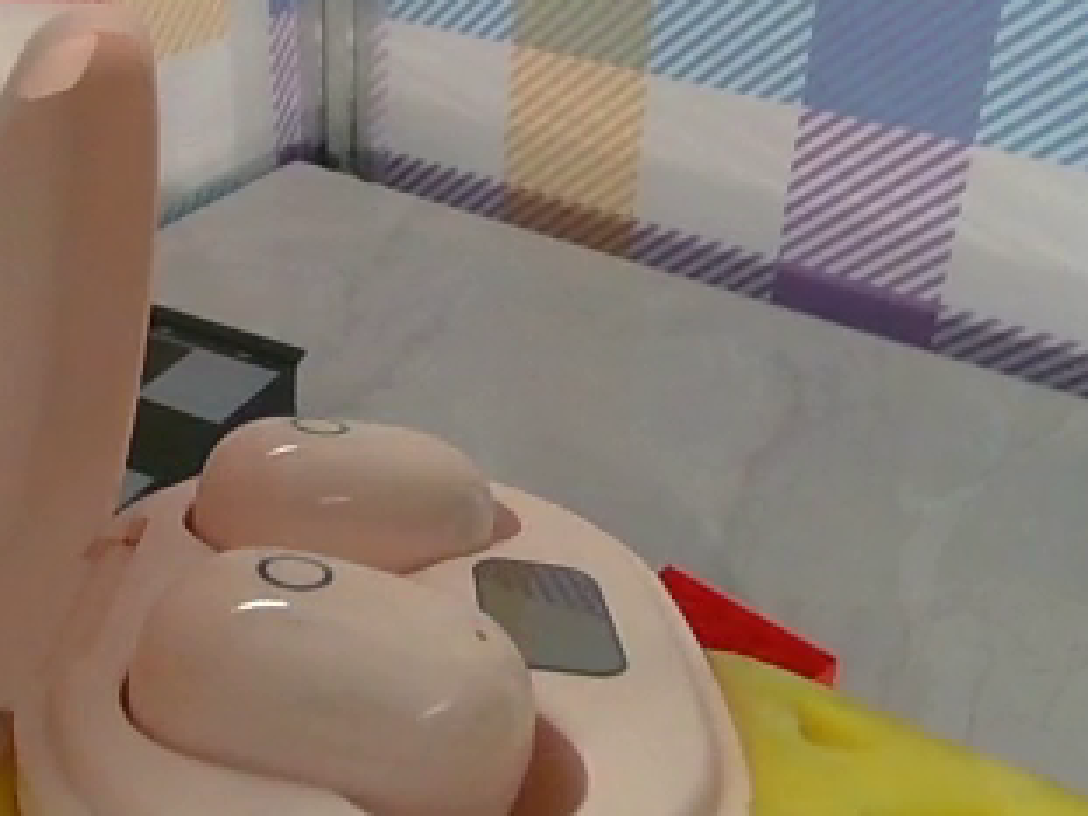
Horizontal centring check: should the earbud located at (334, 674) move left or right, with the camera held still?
right
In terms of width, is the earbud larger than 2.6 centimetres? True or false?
false
